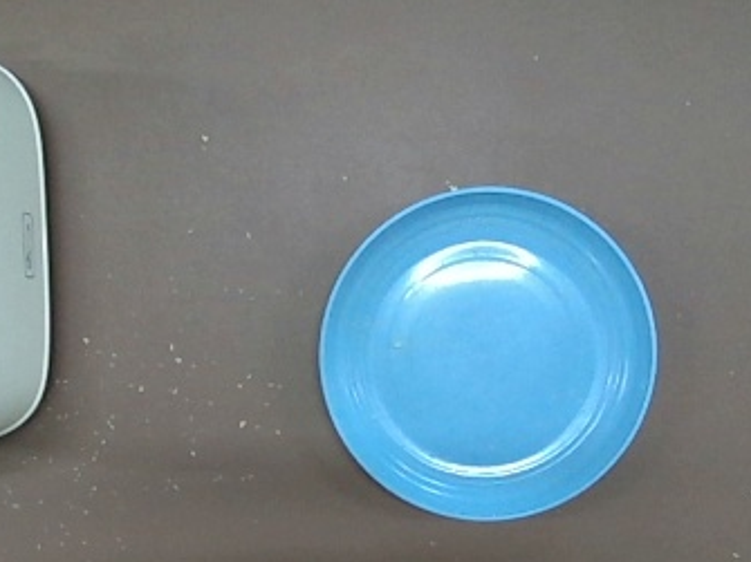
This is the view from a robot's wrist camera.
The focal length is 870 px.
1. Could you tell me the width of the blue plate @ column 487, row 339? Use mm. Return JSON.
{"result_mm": 198}
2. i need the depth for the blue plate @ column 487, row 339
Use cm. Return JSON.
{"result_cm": 53.0}
